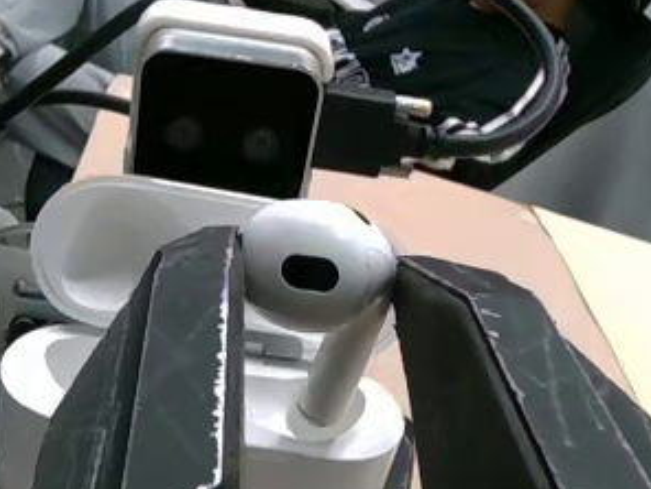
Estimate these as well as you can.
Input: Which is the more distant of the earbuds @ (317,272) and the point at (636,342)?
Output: point at (636,342)
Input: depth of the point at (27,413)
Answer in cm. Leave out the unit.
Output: 11.1
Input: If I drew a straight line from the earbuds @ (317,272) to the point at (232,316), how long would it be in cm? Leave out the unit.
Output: 2.8
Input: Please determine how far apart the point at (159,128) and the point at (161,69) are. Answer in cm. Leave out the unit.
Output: 1.4
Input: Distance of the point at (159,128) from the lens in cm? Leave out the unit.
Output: 19.1
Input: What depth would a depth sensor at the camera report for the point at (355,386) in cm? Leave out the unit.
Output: 12.0
